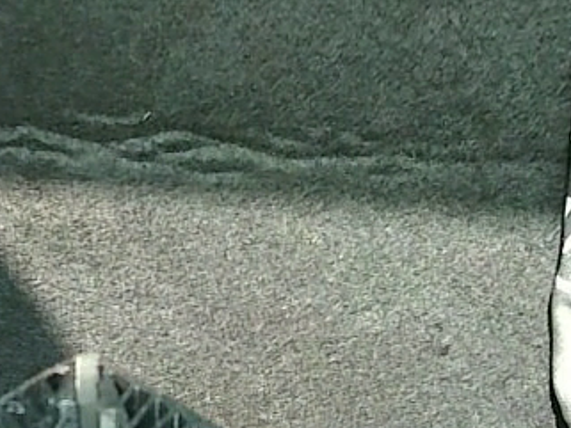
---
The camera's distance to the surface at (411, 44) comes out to 23.5 cm.
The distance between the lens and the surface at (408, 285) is 24.3 cm.
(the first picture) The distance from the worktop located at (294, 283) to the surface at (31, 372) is 8.3 cm.
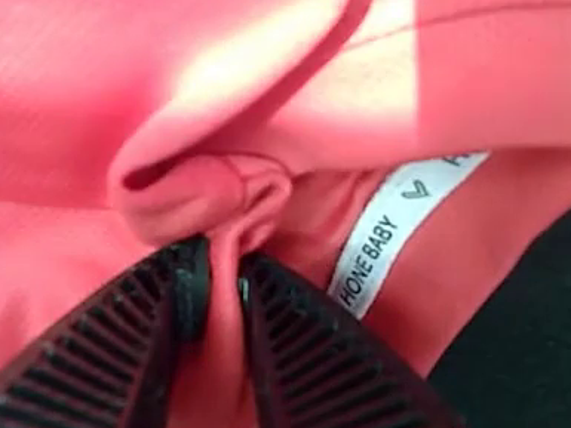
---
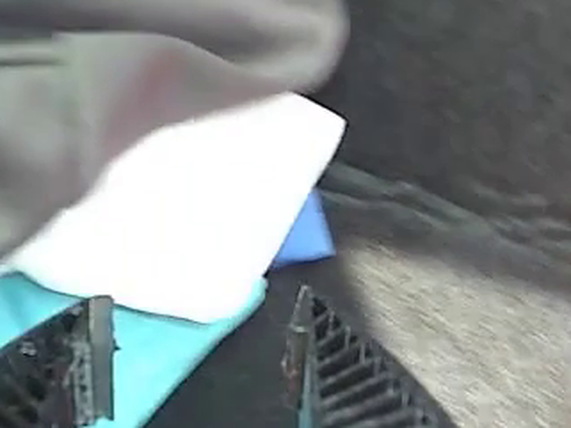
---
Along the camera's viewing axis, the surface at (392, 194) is 21.5 cm out.
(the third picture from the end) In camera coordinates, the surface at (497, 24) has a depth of 23.8 cm.
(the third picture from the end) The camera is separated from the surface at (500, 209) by 24.3 cm.
